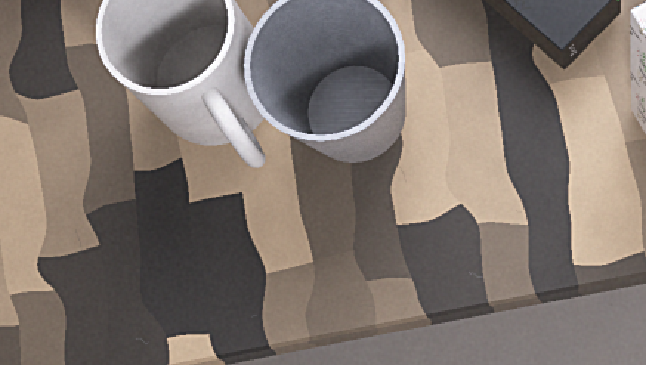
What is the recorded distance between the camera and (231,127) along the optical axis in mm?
865

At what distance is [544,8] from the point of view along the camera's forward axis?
0.906 m

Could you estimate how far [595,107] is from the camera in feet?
3.041

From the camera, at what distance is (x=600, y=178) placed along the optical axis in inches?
36.13

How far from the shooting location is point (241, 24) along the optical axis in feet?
2.878

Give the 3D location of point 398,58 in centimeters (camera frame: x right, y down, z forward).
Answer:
(3.8, -6.4, 86.5)

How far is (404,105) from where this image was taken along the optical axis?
2.985 feet

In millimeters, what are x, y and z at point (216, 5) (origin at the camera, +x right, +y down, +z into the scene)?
(-59, -98, 931)

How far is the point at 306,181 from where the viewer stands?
947mm

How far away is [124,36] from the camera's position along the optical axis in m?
0.908
